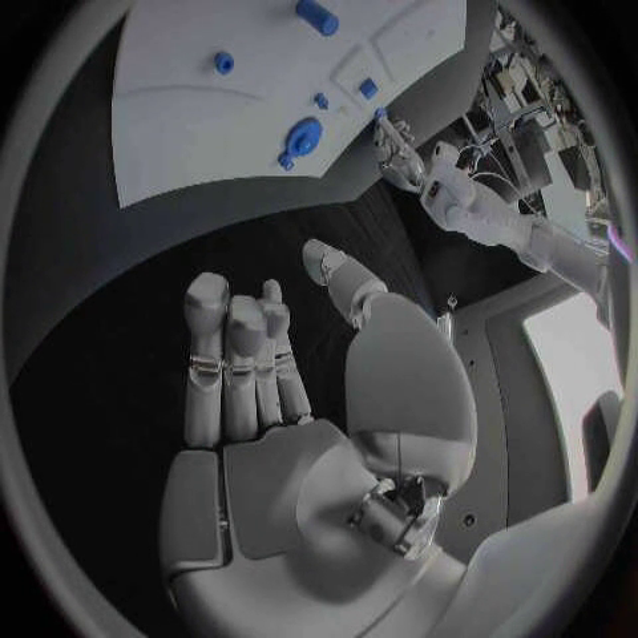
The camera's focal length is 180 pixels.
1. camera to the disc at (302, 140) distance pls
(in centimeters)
The camera is 20.8 centimeters from the disc at (302, 140).
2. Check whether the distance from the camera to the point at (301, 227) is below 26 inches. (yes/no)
No
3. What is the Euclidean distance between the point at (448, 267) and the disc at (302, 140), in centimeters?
About 335.1 centimeters apart.
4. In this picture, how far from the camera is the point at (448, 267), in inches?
Approximately 99.9 inches.
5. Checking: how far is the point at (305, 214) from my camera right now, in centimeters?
Around 104.8 centimeters.
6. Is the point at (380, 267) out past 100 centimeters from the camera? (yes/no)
Yes
